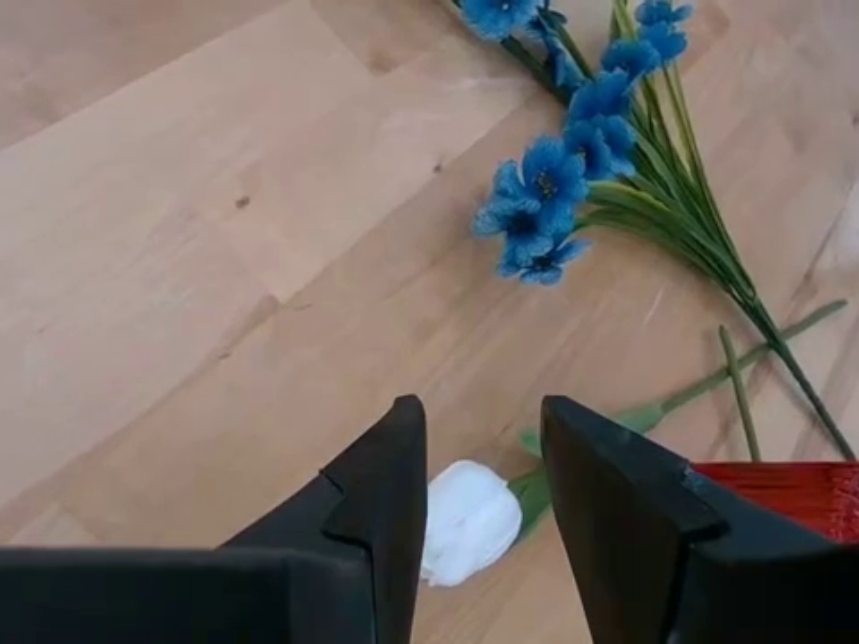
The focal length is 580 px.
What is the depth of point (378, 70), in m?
0.257
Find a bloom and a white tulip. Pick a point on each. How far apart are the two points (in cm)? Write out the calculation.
Bloom: at (630, 56), depth ≈ 28.3 cm
White tulip: at (471, 503), depth ≈ 20.5 cm
Gap in the image plane ≈ 21.3 cm
Depth gap = 28.3 - 20.5 = 7.8 cm
Straight-line distance = √(gap in the image plane² + depth gap²) = √(21.3² + 7.8²) = 22.7 cm
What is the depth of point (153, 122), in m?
0.212
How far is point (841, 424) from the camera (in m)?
0.349
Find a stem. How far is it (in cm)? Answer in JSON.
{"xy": [727, 340], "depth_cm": 31.6}
